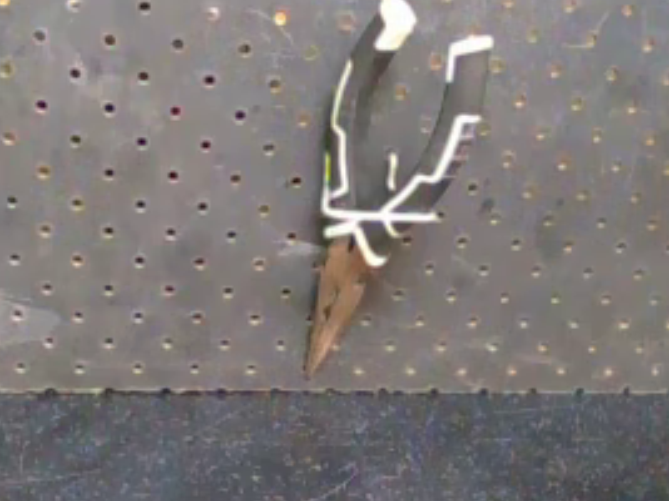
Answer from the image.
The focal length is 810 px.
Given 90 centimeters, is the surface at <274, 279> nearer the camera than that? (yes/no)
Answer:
yes
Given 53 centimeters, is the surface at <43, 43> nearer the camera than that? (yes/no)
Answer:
yes
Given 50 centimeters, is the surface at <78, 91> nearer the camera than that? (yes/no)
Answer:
yes
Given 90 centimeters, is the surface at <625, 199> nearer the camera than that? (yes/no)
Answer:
yes
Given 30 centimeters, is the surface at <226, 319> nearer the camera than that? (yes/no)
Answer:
no
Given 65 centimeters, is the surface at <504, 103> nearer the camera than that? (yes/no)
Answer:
yes
